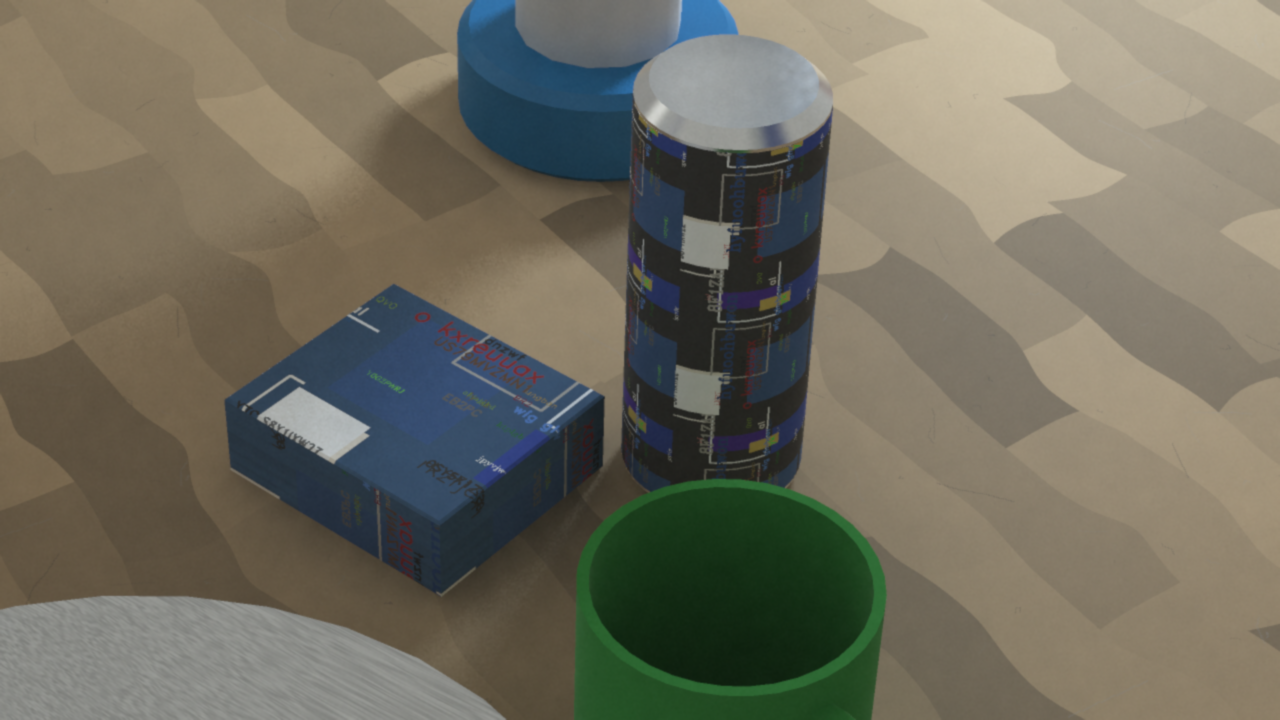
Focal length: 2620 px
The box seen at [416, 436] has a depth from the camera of 737 mm.
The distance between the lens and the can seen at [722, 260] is 695 mm.
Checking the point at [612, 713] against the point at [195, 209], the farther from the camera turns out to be the point at [195, 209].
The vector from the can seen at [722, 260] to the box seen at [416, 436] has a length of 106 mm.
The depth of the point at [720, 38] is 706 mm.
